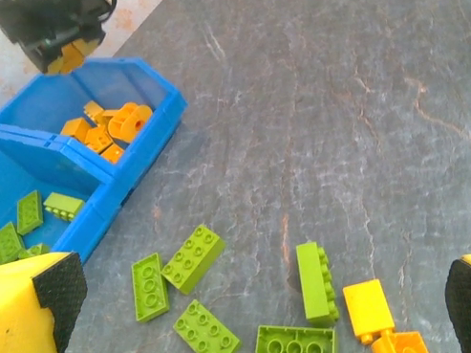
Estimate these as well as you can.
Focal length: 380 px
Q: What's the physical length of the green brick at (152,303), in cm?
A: 6.6 centimetres
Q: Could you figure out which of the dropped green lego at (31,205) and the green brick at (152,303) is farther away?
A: The dropped green lego
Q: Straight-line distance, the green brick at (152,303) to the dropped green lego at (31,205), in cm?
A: 28.2 centimetres
